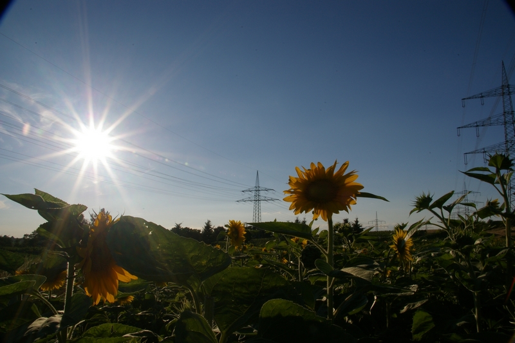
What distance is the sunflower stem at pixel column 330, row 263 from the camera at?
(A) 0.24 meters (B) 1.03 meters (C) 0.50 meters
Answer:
B
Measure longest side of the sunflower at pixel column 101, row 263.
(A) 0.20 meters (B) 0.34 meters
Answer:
A
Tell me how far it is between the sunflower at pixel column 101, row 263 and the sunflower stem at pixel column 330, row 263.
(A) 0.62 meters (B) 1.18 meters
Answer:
A
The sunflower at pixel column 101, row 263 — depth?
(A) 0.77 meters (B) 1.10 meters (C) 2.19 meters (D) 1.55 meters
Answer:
A
